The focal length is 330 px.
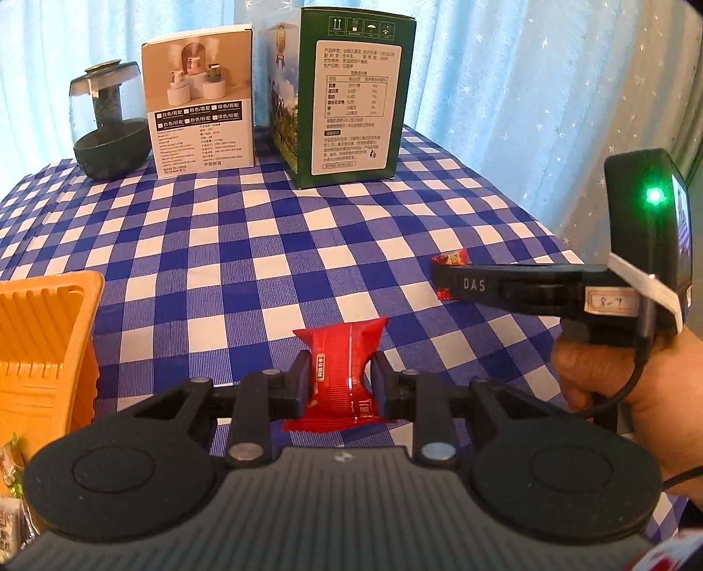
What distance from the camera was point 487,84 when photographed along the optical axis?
579 mm

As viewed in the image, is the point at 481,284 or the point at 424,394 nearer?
the point at 424,394

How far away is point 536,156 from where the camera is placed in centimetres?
67.7

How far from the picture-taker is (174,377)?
18.7 cm

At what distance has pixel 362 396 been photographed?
0.13 metres

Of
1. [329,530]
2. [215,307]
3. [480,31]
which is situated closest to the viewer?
[329,530]

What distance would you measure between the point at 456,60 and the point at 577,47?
0.32 m

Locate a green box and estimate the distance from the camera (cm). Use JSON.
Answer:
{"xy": [347, 97], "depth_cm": 30.3}

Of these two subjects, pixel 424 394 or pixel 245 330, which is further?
pixel 245 330

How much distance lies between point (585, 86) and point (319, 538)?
3.150ft

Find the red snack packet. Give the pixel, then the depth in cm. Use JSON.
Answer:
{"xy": [342, 369], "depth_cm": 13.5}

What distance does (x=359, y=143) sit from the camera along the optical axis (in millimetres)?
347

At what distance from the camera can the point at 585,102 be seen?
1.927ft

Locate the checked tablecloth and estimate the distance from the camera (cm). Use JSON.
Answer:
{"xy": [264, 246], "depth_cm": 28.3}

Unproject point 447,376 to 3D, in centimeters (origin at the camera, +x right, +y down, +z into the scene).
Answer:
(7.2, 6.7, 20.9)

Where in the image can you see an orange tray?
(48,334)

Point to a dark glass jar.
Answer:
[110,128]

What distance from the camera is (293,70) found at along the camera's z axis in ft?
0.91

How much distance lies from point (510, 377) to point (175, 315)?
0.25m

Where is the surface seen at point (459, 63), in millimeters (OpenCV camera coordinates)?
(253, -465, 568)

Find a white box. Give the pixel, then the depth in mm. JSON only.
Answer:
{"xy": [202, 106], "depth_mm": 326}

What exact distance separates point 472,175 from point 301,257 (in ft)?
0.99

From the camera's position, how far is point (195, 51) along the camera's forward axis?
277 millimetres
